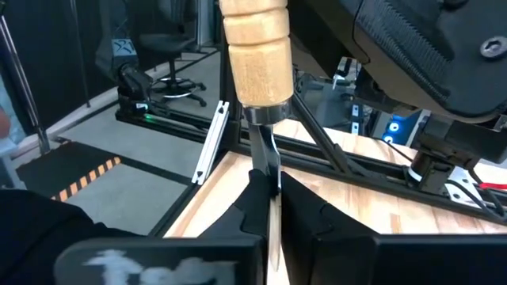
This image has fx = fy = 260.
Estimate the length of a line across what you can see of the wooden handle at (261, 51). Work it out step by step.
Real size ≈ 1.9 cm
Endpoints: (230, 54), (290, 49)
Size in pixels = √((290 - 230)² + (54 - 49)²) = 60 px
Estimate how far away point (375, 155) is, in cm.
53.7
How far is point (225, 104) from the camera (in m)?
0.462
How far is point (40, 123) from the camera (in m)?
1.936
